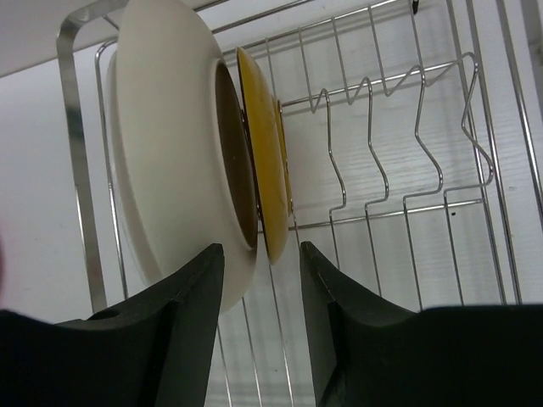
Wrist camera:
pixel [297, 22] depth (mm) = 310
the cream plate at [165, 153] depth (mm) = 134
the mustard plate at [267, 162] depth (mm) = 175
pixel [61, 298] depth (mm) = 399
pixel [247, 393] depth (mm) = 334
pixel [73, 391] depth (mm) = 44
